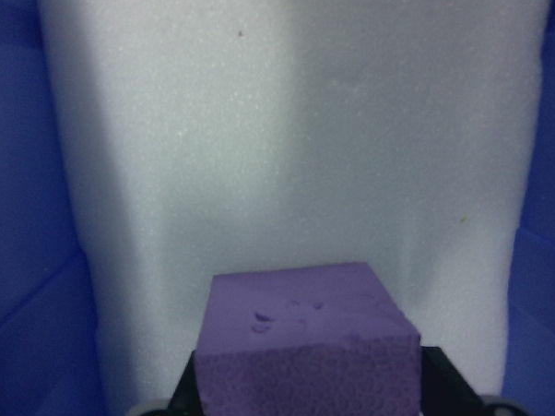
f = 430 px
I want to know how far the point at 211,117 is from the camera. 158 mm, roughly.
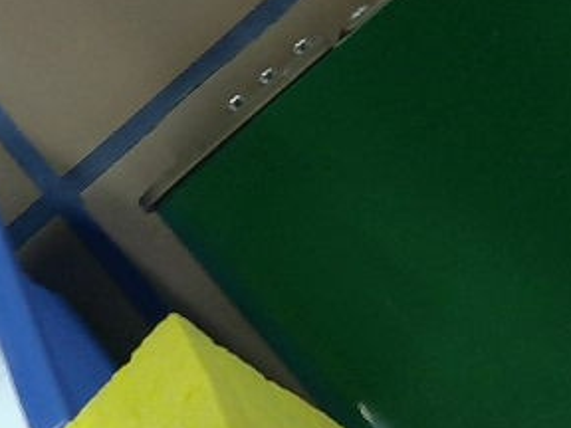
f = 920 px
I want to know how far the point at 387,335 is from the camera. 297 mm, roughly.
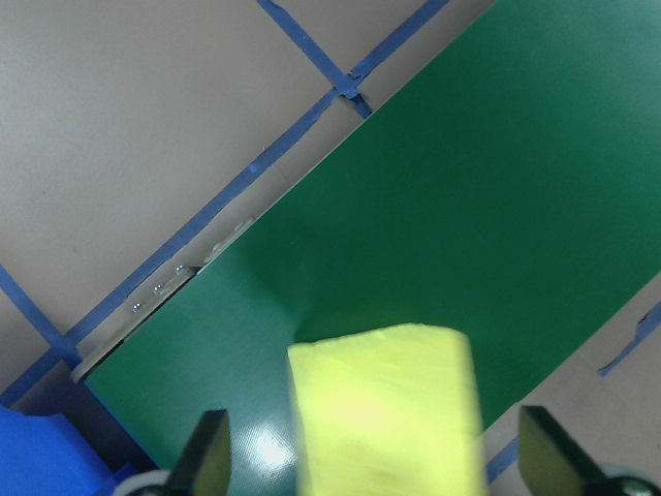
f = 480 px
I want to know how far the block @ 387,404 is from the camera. 205 mm, roughly.
